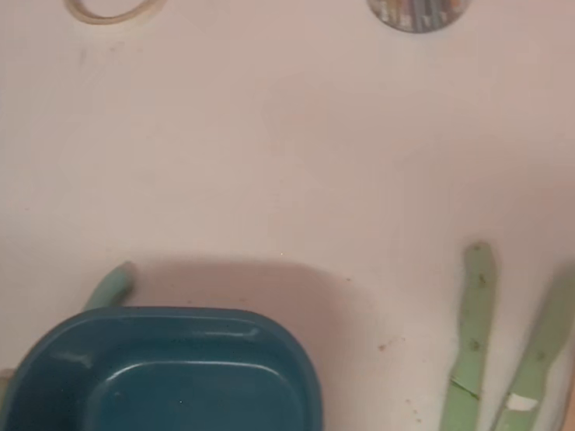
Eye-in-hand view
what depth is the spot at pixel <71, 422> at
13.0 in

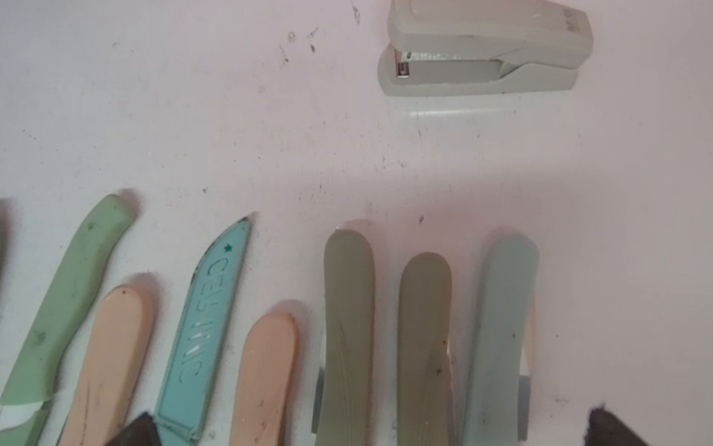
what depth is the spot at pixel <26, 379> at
7.6 in

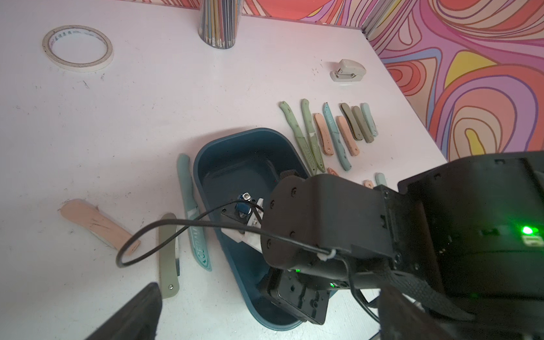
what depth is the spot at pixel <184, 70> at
16.5 in

